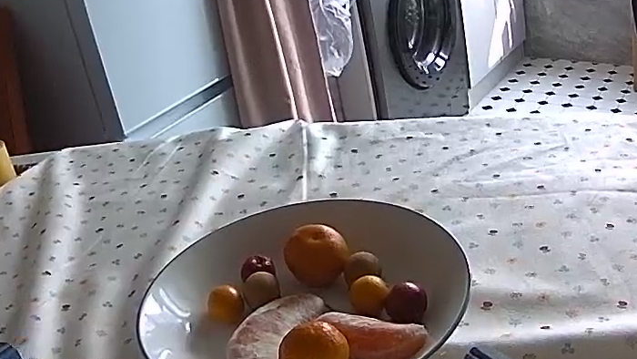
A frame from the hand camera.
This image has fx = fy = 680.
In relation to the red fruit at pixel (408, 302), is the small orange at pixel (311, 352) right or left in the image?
Left.
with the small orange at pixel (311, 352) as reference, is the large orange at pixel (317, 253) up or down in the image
Up.
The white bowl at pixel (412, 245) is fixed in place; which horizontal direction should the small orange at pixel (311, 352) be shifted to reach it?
Right.
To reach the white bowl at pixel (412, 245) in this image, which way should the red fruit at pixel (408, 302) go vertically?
Up.
